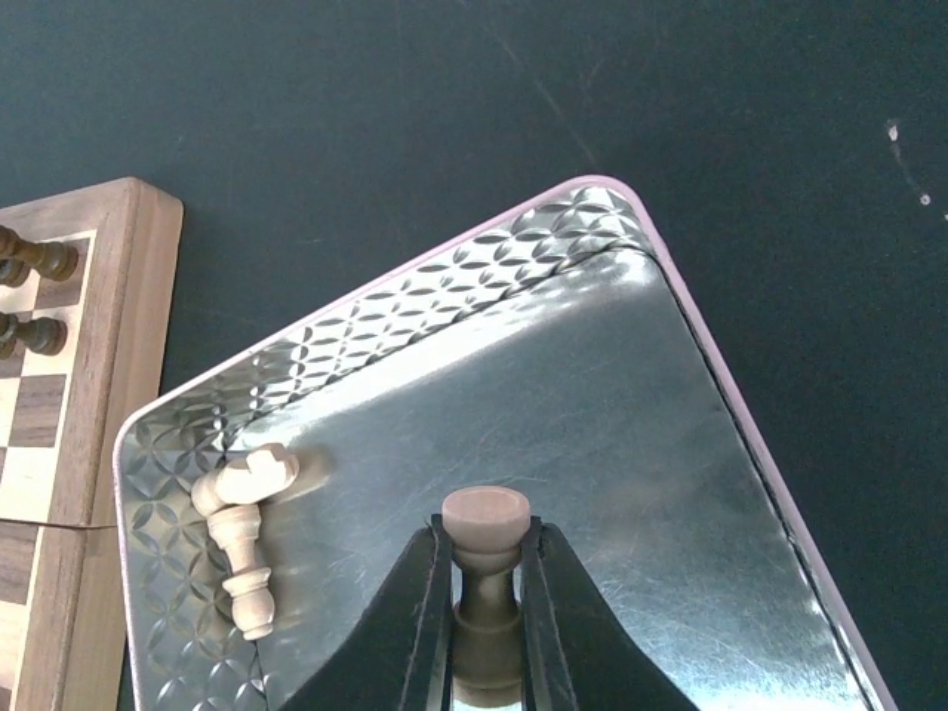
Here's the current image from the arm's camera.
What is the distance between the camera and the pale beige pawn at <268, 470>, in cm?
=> It's 18.6 centimetres away.
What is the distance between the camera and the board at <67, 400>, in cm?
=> It's 22.5 centimetres away.
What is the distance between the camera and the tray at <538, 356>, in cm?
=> It's 17.5 centimetres away.
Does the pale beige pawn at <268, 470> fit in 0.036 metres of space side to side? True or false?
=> true
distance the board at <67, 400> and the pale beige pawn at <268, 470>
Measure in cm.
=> Roughly 10.3 centimetres in a straight line.
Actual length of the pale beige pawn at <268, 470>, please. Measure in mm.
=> It comes to about 38 millimetres.
